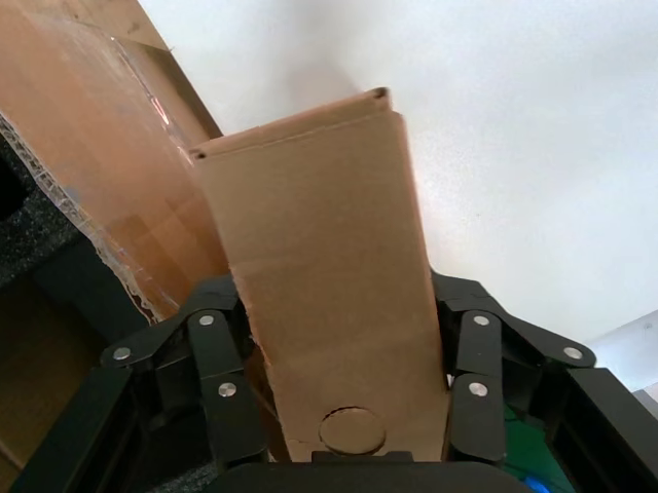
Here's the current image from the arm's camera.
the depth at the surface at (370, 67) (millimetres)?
The distance between the lens and the surface at (370, 67) is 333 millimetres.
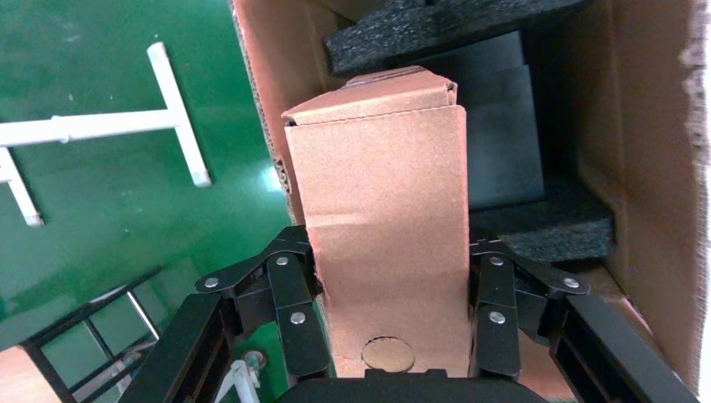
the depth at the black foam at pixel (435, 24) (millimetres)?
The distance between the lens and the black foam at pixel (435, 24) is 329 millimetres.
